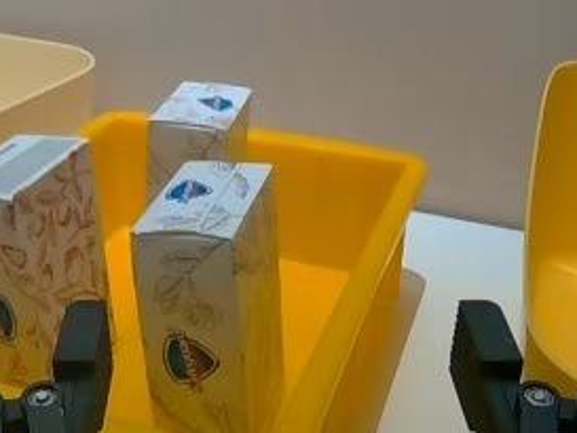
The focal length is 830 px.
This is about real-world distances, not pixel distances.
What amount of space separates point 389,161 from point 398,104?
10.7 cm

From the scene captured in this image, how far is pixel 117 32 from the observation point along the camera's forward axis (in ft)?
1.820

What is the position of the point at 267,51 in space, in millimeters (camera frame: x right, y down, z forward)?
(-14, -105, 525)

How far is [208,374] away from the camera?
0.286m

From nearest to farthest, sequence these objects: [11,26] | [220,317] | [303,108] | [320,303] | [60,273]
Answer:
[220,317] < [60,273] < [320,303] < [303,108] < [11,26]

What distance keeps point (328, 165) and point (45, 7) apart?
264 millimetres

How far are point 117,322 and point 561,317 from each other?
222 mm

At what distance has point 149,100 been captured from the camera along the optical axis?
568 mm

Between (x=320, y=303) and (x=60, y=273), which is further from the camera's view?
(x=320, y=303)

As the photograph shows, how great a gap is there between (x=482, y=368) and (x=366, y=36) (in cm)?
36.6

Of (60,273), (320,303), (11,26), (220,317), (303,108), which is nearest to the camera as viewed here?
(220,317)

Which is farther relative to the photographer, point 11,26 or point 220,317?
point 11,26

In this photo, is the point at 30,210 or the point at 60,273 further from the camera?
the point at 60,273

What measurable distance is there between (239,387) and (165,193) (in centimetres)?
7.1

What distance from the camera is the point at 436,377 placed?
381mm

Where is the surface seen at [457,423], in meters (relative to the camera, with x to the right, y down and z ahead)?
(0.069, 0.086, 0.356)

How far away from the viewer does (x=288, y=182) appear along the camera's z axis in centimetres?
43.8

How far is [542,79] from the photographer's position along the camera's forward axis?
1.573ft

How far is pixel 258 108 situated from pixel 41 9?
0.172m

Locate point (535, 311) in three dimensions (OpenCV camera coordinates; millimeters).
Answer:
(124, 47, 433)

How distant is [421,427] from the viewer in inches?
13.87

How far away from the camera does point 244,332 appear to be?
278 millimetres

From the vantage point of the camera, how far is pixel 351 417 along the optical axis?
0.339 metres
